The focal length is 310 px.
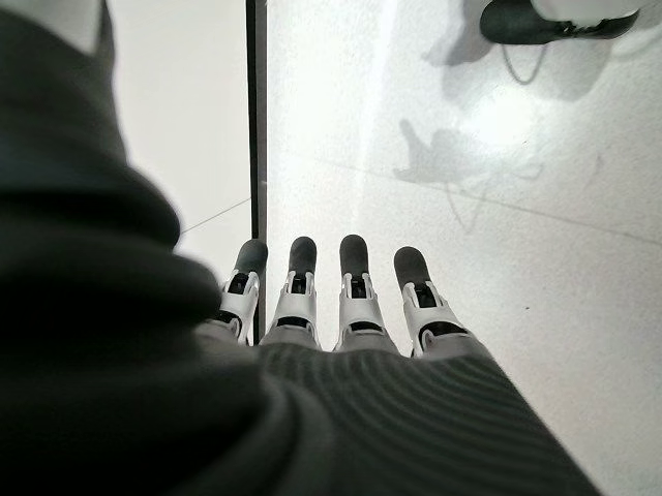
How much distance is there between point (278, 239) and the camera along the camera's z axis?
740mm

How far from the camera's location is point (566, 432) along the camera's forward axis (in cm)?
60.1

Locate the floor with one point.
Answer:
(538, 258)

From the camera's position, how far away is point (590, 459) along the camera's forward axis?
59.7 cm
